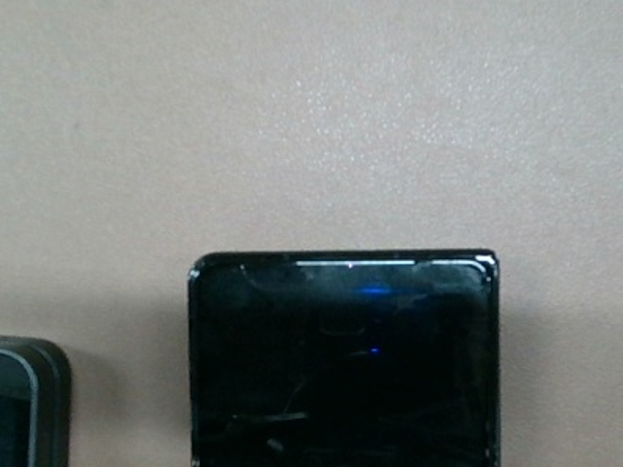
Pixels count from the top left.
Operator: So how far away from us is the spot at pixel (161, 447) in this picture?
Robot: 0.151 meters
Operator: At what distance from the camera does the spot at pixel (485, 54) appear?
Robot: 0.144 meters
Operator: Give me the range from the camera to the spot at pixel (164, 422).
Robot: 0.151 meters
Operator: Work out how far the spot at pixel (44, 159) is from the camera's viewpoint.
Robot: 0.155 meters
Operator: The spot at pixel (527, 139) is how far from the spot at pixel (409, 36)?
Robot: 0.037 meters
